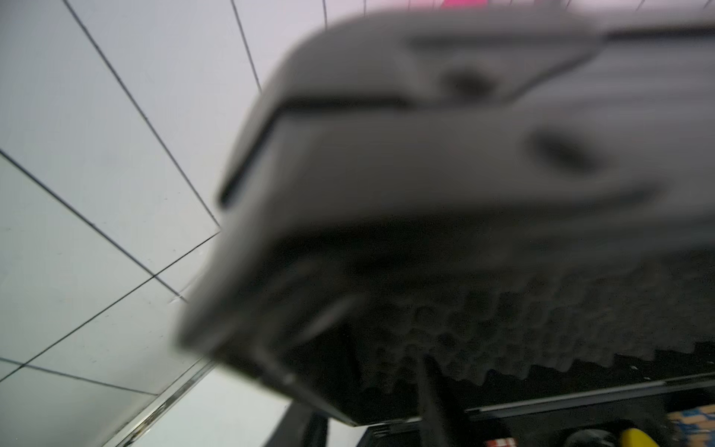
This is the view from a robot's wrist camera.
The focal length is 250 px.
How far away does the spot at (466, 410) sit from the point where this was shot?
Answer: 0.122m
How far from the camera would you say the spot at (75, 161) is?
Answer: 0.150m
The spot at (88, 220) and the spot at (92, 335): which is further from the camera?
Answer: The spot at (92, 335)
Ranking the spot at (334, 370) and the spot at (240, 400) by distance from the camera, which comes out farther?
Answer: The spot at (240, 400)
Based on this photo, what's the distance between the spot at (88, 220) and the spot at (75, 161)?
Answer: 0.038m
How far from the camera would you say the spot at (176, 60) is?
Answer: 0.166m
